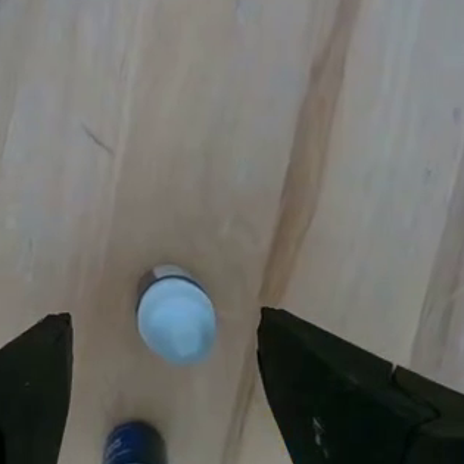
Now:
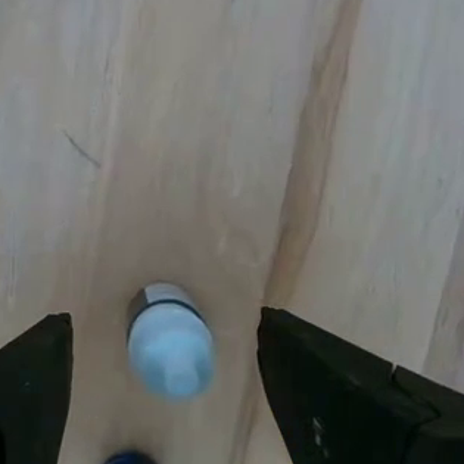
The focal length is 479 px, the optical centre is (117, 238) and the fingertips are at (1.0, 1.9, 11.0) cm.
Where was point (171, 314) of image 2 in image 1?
[177, 287]
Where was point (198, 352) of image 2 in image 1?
[202, 319]
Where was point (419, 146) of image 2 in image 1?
[409, 143]
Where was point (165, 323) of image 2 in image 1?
[171, 295]
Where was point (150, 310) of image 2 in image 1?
[158, 284]
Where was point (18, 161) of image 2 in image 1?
[38, 149]
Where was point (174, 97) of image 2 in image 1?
[183, 93]
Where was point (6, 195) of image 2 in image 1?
[26, 180]
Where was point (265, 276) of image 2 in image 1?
[265, 260]
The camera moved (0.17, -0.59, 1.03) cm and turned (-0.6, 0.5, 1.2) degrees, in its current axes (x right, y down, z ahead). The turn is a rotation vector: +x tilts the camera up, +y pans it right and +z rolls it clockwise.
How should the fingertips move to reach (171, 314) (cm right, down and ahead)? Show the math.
Same point in image 1: (177, 287)
Lens distortion: small
Corrected for the turn = (177, 287) rotated by (0.6, -0.5, -1.2) degrees = (174, 281)
Shift in y = 281 - 314 = -33 px
Pixels from centre = 281 - 238 = 43 px
Depth = (focal length * move down - pixels from centre * move ahead) / shift = (479 * (-0.59) - 43 * 1.03) / (-33) = (-282.61 - 44.29) / (-33) = -326.9 / (-33) = 9.9 cm
Right of the camera = (x - centre x) * depth / focal length = (171 - 117) * 9.9 / 479 = 1.1 cm
Down from the camera = (y - centre y) * depth / focal length = (314 - 238) * 9.9 / 479 = 1.6 cm
Offset = (right, down, depth) - fingertips = (1.1, 1.6, 9.9) - (1.0, 1.9, 11.0) = (0.1, -0.3, -1.1) cm
Would closing now pinch that exact spot? yes
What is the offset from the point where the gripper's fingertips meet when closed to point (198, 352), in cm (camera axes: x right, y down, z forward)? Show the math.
Same point in image 1: (202, 319)
Lens distortion: small
Corrected for the turn = (202, 319) rotated by (0.6, -0.5, -1.2) degrees = (199, 312)
Shift in y = 312 - 352 = -40 px
Pixels from centre = 312 - 238 = 74 px
Depth = (focal length * move down - pixels from centre * move ahead) / shift = (479 * (-0.59) - 74 * 1.03) / (-40) = (-282.61 - 76.22) / (-40) = -358.83 / (-40) = 9.0 cm
Right of the camera = (x - centre x) * depth / focal length = (198 - 117) * 9.0 / 479 = 1.5 cm
Down from the camera = (y - centre y) * depth / focal length = (352 - 238) * 9.0 / 479 = 2.1 cm
Offset = (right, down, depth) - fingertips = (1.5, 2.1, 9.0) - (1.0, 1.9, 11.0) = (0.5, 0.2, -2.0) cm
Would closing now pinch that exact spot? yes
